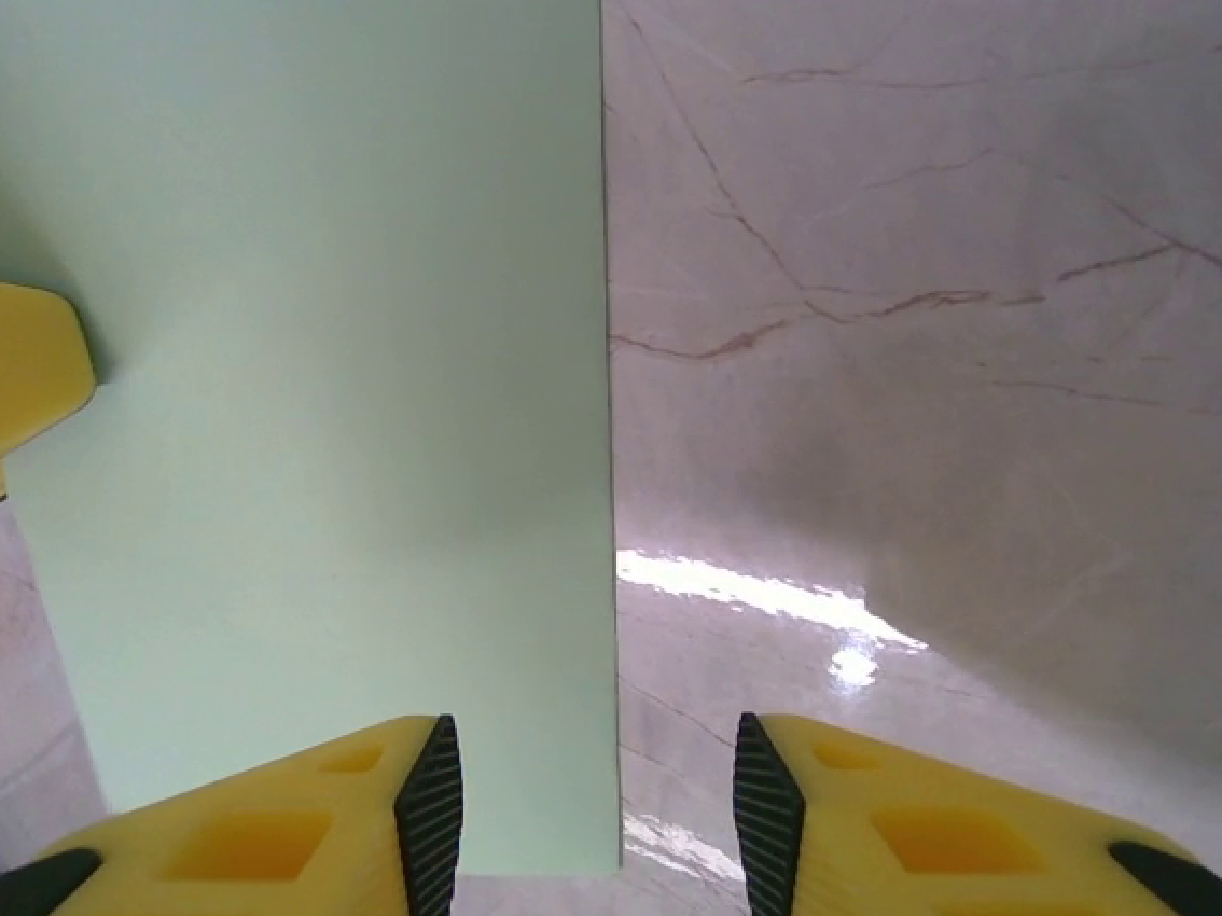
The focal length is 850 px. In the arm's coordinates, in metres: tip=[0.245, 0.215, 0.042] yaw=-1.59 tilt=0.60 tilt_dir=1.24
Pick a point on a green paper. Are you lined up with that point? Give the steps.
Green paper: pixel (294, 149)
Spot straight below the gripper: (726, 629)
Error right in the image ≈ -0.055 m
Error up in the image ≈ 0.066 m
Image right, in the arm's axes = (cos(yaw), sin(yaw)) = (cos(-1.59), sin(-1.59)) = (-0.019, -1.000)
Image up, in the arm's axes = (-sin(yaw), cos(yaw)) = (1.000, -0.019)
Move = error right * image right + error up * image up = -0.055 * (-0.019, -1.000) + 0.066 * (1.000, -0.019) = (0.067, 0.054) m
Target = tip + move = (0.245, 0.215) + (0.067, 0.054) = (0.312, 0.269) m
Length of the move = sqrt(0.067^2 + 0.054^2) = 0.086 m
Lined up (within 0.02 m)? 0.086 >= 0.02, so no
